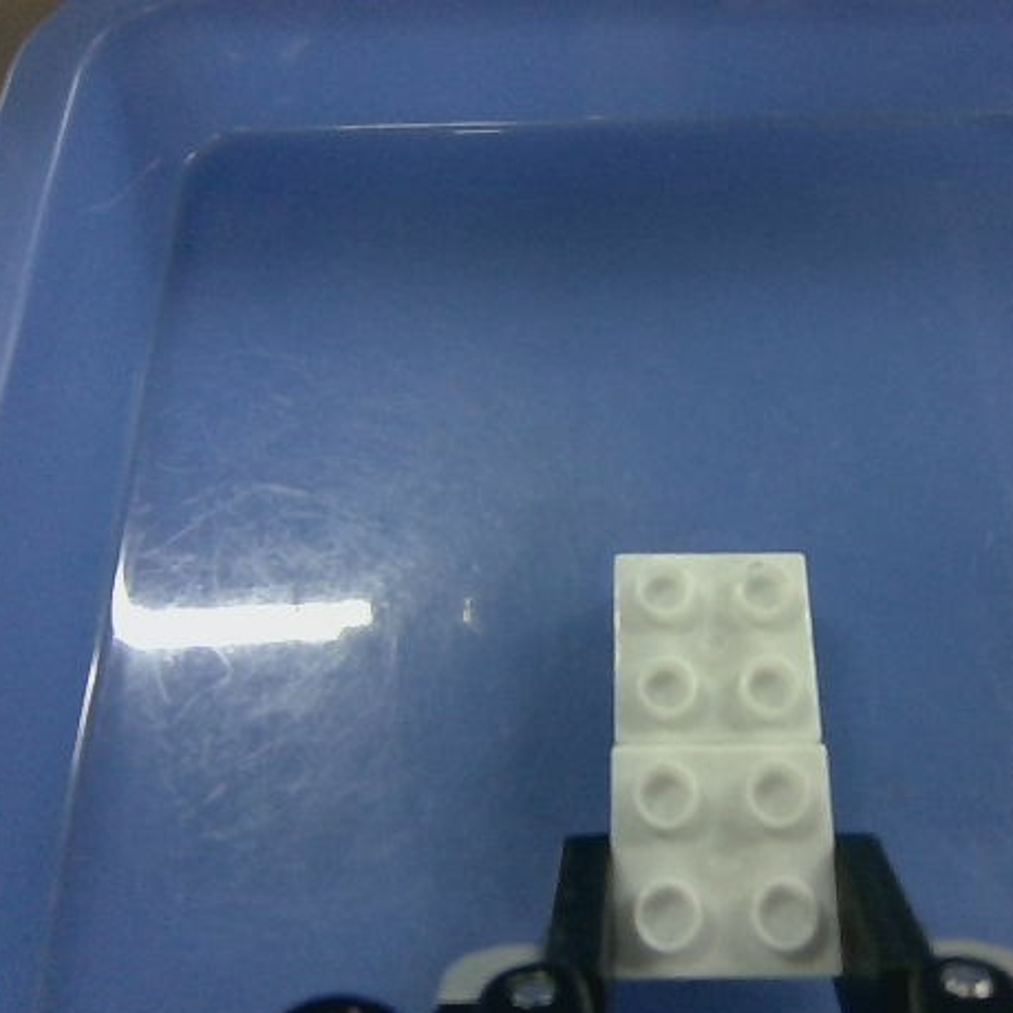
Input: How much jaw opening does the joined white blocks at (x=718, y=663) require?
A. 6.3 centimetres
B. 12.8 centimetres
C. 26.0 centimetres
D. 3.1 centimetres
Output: D. 3.1 centimetres
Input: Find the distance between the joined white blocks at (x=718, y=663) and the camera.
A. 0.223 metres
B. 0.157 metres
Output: B. 0.157 metres
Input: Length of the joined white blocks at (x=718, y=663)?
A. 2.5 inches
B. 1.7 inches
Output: A. 2.5 inches
